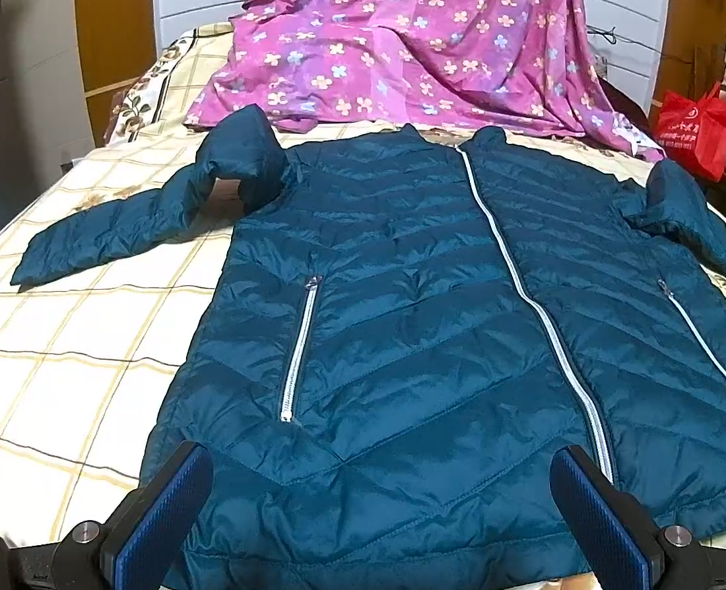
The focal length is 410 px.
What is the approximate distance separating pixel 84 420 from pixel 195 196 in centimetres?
25.7

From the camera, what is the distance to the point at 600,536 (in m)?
0.068

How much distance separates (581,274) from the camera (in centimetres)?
33.8

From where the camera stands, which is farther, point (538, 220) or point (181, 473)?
point (538, 220)

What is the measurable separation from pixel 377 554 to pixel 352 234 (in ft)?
0.972

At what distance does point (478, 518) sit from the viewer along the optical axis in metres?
0.167

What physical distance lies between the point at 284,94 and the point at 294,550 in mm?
892

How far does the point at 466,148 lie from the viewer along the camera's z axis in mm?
609

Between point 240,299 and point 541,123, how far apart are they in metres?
1.046

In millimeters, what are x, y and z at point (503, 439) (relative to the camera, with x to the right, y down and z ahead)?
(73, 74, 193)

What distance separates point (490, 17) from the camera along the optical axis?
3.036 ft

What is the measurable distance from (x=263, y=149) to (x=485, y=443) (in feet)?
1.263

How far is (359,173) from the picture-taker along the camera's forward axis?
524 millimetres

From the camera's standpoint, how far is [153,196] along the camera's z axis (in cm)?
48.4

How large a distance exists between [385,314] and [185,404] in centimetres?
15.4

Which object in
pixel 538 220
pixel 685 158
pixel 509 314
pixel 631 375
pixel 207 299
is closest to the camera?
pixel 631 375

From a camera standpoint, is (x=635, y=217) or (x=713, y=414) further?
(x=635, y=217)

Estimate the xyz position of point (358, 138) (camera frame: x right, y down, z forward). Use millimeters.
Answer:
(-8, -248, 611)

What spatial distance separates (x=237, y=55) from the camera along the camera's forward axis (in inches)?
31.94

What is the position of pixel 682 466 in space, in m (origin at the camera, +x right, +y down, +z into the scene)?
(0.177, 0.090, 0.158)

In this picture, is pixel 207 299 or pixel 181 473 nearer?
pixel 181 473

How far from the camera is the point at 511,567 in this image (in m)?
0.151

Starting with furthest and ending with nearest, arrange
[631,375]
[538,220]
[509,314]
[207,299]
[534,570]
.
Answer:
[538,220], [207,299], [509,314], [631,375], [534,570]
